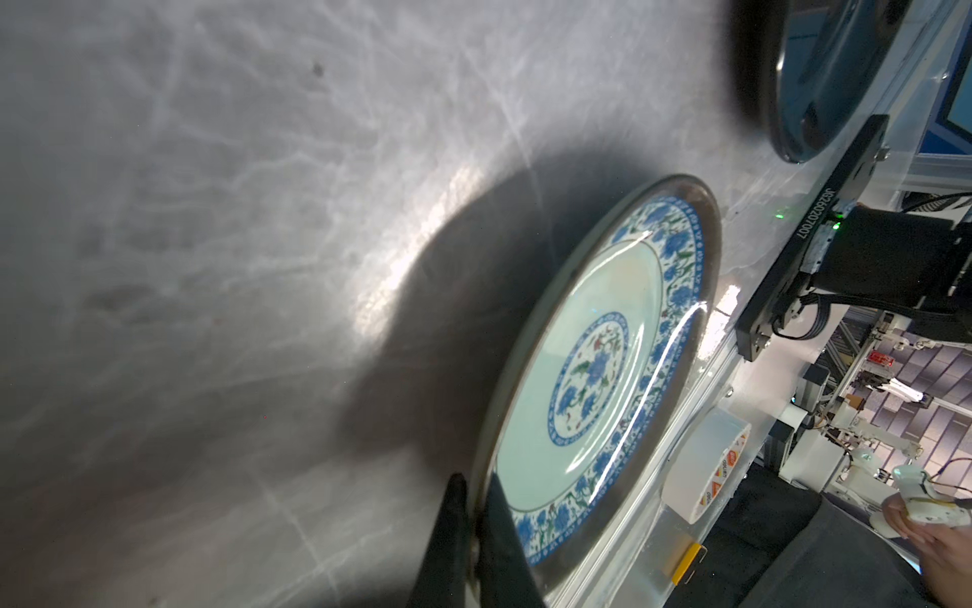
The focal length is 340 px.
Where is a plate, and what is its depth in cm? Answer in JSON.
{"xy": [578, 368], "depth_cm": 12.7}
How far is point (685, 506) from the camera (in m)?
0.274
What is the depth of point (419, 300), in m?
0.085
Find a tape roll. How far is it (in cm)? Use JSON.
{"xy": [705, 468], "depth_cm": 26.0}
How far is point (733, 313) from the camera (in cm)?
24.1
